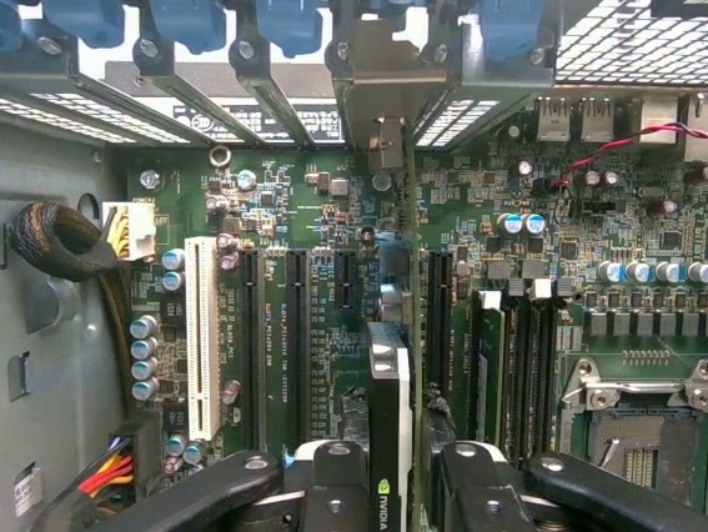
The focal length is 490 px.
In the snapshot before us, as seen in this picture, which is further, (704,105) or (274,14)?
(704,105)

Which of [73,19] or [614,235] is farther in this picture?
[614,235]

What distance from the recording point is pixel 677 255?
21.4 centimetres

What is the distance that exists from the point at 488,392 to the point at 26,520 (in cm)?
17.4

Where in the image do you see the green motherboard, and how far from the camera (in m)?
(309,204), 0.214 m

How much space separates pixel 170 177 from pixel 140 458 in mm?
118

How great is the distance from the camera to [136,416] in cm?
21.6

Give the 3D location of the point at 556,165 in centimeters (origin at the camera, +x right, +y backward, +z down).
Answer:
(8.7, -20.8, -4.3)

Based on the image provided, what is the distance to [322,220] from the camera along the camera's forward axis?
21.5 cm

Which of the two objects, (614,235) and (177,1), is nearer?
(177,1)

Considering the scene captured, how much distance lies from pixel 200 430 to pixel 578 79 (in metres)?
0.20

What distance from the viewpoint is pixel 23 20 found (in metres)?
0.10

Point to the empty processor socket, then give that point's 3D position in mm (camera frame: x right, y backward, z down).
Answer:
(638, 433), at (130, -220, 77)

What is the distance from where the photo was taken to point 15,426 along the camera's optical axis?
16.1cm

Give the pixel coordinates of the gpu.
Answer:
[388,380]

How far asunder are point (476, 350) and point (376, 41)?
150mm

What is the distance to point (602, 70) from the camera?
0.16 m

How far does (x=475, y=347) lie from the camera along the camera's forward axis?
217 mm

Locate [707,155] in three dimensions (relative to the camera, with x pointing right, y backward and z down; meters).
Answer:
(0.135, -0.181, -0.042)

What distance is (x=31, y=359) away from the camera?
16.8cm
